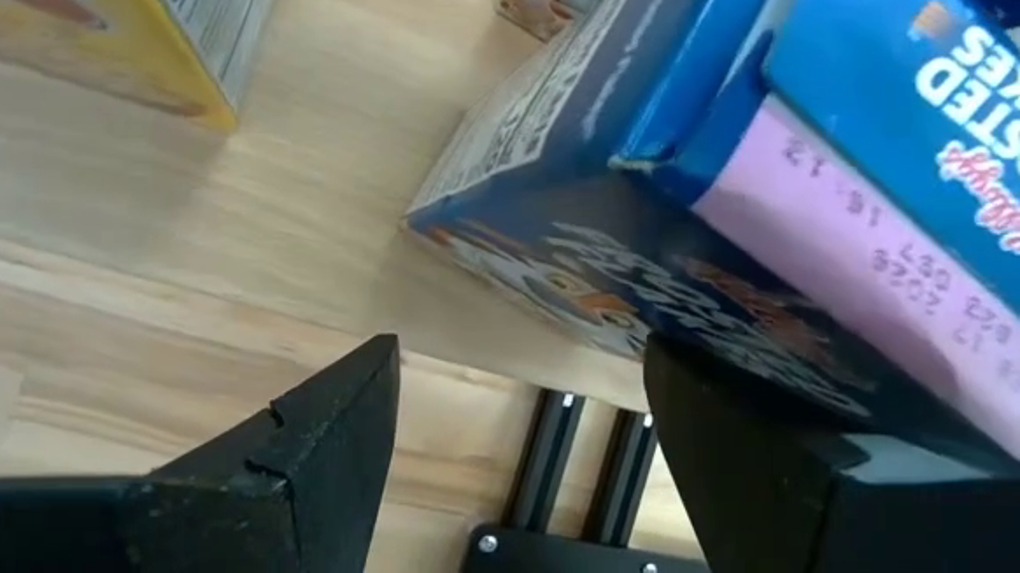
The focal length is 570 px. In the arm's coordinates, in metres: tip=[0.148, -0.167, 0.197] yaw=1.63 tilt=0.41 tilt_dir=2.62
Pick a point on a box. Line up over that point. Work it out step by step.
Box: at (132, 18)
Where the gripper would land: (460, 315)
Error right in the image ≈ -0.064 m
Error up in the image ≈ 0.053 m
Image right, in the arm's axes = (cos(yaw), sin(yaw)) = (cos(1.63), sin(1.63)) = (-0.059, 0.998)
Image up, in the arm's axes = (-sin(yaw), cos(yaw)) = (-0.998, -0.059)
Move = error right × image right + error up × image up = -0.064 × (-0.059, 0.998) + 0.053 × (-0.998, -0.059) = (-0.049, -0.067) m
New position = tip + move = (0.148, -0.167) + (-0.049, -0.067) = (0.099, -0.234) m
Length of the move = √((-0.049)² + (-0.067)²) = 0.083 m
Lined up already (within 0.02 m)? 0.083 ≥ 0.02, so no
